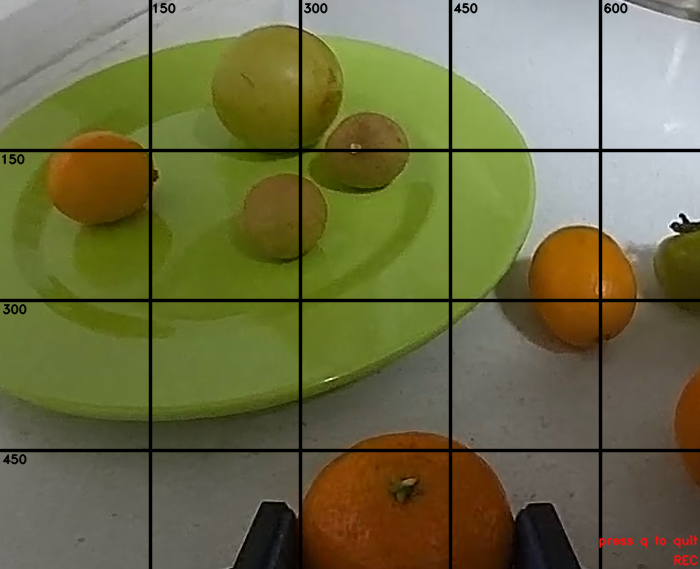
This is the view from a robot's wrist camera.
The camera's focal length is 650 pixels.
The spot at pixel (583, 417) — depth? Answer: approximately 6.5 in
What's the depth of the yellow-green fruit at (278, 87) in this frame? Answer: approximately 8.9 in
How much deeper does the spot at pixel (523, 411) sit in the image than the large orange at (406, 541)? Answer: approximately 2.6 in
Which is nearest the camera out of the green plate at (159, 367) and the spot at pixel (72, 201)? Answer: the green plate at (159, 367)
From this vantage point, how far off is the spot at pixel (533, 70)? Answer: approximately 12.8 in
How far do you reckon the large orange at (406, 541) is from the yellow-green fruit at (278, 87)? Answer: approximately 6.8 in
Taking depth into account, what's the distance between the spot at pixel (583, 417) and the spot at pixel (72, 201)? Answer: approximately 6.9 in
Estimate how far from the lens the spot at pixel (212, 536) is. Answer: approximately 5.7 in
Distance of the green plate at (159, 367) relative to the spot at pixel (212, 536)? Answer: approximately 1.8 in
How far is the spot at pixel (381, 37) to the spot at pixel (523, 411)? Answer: approximately 10.1 in
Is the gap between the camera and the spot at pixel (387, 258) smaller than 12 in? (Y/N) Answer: Y
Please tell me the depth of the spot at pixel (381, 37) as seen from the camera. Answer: approximately 13.9 in
